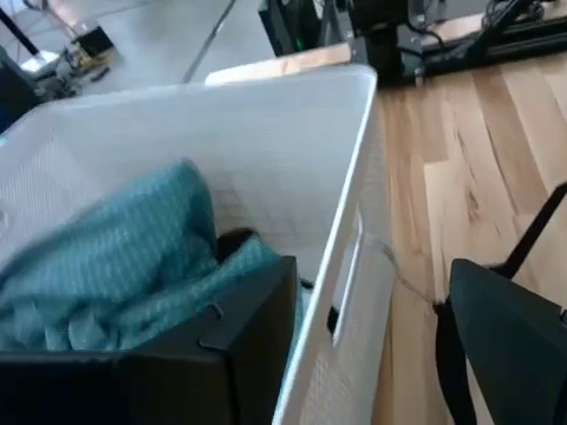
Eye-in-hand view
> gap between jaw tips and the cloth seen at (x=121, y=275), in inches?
I'd put it at 10.5 in.
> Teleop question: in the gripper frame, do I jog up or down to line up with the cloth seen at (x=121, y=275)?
It's down in the gripper's frame.
